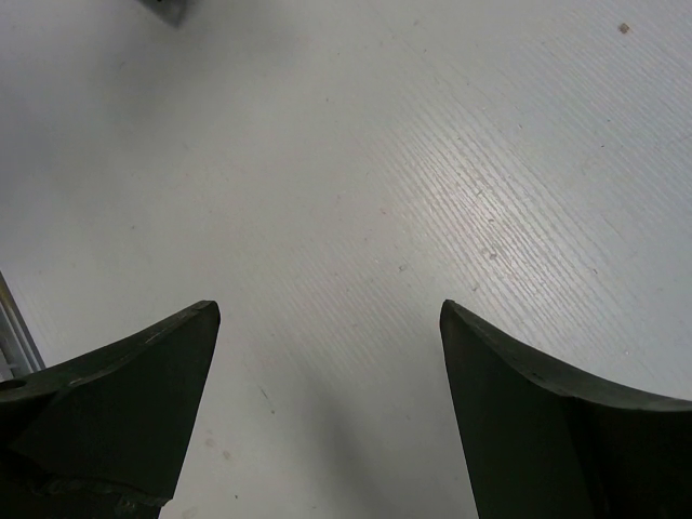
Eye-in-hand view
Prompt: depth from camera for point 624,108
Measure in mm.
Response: 247 millimetres.

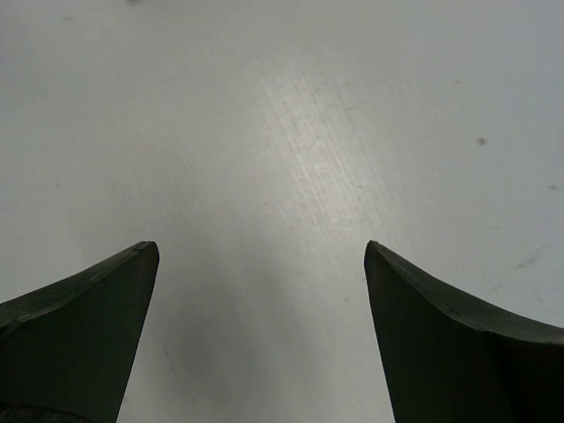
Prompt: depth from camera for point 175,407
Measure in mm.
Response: 333 millimetres.

